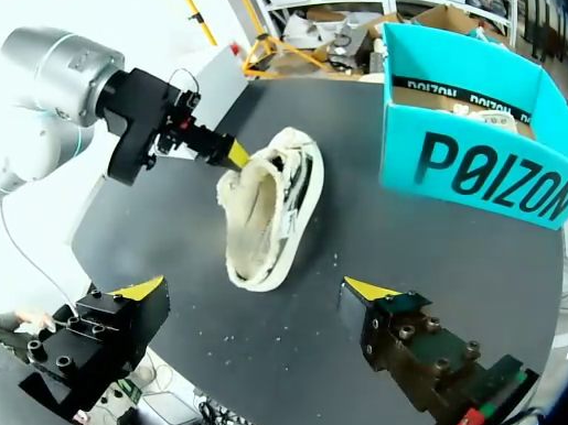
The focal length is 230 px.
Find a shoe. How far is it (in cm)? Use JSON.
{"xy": [284, 237], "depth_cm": 28.9}
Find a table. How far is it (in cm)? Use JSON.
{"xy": [257, 327], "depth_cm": 28.3}
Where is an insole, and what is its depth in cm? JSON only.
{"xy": [252, 204], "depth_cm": 32.0}
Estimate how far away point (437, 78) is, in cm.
32.0
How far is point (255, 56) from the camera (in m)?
1.990
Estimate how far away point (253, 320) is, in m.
0.290
